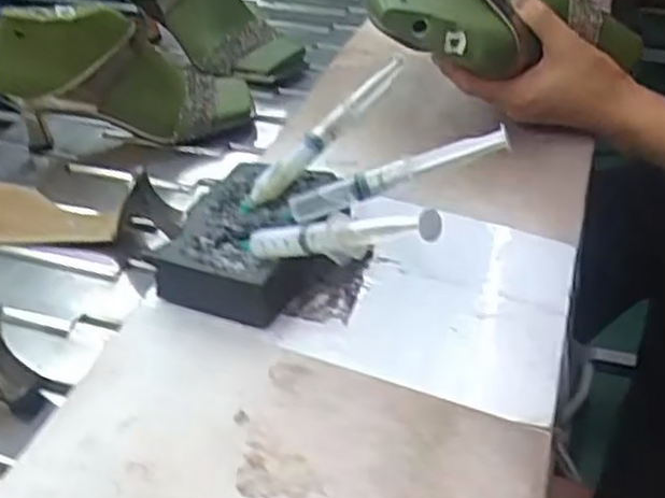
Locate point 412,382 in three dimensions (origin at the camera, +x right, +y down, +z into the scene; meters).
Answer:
(0.044, 0.073, 0.447)

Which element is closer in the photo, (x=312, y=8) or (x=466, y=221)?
(x=466, y=221)

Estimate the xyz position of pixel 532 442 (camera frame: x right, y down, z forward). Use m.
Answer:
(0.102, 0.099, 0.416)

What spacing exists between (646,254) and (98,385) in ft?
2.063

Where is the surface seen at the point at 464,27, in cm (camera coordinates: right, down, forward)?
(10.2, -17.1, 62.5)

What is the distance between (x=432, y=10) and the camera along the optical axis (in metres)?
0.613

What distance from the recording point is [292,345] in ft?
1.521

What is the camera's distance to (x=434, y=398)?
0.434 metres

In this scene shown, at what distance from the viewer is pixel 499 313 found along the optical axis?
49.6cm

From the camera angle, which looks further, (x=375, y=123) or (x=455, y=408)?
(x=375, y=123)

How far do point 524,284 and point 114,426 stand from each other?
262mm

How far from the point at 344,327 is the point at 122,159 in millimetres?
393

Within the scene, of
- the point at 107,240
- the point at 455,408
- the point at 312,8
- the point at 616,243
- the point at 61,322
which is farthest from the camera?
the point at 312,8

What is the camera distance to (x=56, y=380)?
20.50 inches

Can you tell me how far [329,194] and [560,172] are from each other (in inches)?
8.99

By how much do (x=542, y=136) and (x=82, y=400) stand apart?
1.378ft

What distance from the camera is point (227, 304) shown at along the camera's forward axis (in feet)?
1.570

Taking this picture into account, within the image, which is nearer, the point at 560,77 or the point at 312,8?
the point at 560,77

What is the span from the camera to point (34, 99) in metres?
0.738

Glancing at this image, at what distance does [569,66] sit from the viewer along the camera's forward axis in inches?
25.14

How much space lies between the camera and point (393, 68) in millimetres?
559

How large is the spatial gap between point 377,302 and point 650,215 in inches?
17.24

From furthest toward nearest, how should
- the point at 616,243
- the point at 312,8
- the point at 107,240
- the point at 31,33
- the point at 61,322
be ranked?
the point at 312,8 → the point at 616,243 → the point at 31,33 → the point at 107,240 → the point at 61,322
